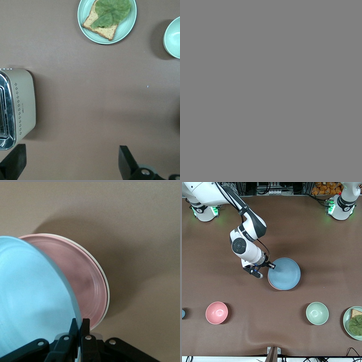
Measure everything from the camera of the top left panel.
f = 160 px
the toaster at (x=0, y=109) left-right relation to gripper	Left
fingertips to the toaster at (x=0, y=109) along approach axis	33.0 centimeters
